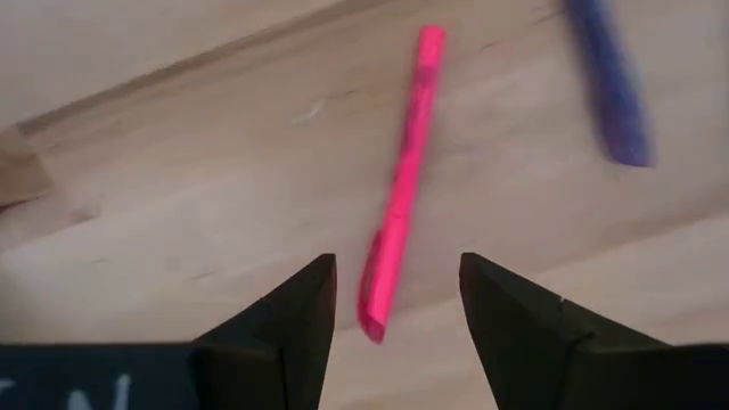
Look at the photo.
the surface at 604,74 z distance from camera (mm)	148
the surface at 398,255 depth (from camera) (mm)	164
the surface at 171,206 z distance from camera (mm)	163
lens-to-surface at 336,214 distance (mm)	166
